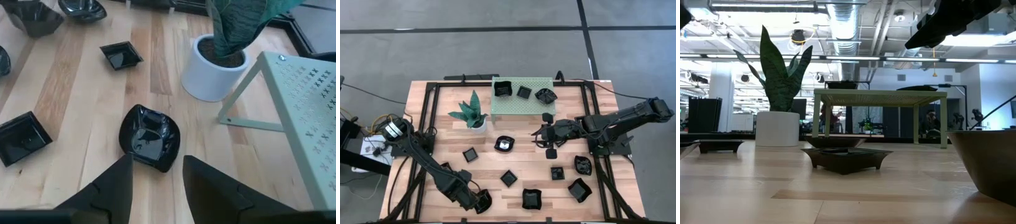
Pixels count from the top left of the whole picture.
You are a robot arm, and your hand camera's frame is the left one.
width check, the leaf-shaped plate at column 151, row 138 vs 20 cm: is it wider
Return a boolean. -> false
I'd like the distance from the camera to the leaf-shaped plate at column 151, row 138. -> Approximately 31.4 cm.
